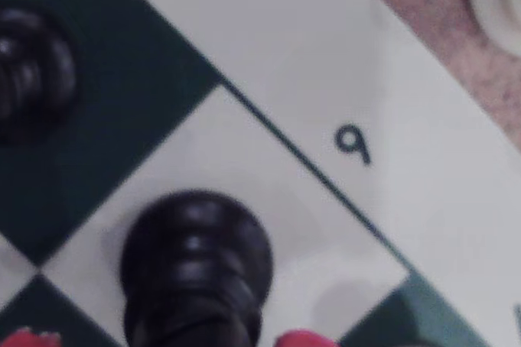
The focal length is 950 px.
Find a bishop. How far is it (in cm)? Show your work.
Position in the image: (191, 293)
Opposite edges: (123, 291), (260, 323)
Apparent span = √((260 - 123)² + (323 - 291)²) = 141 px
Actual span ≈ 1.7 cm
Distance from the camera = focal length × actual span / apparent span = 950 × 1.7 / 141 = 11.5 cm
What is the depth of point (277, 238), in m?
0.129
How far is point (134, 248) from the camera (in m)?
0.125
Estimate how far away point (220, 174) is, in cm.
12.7
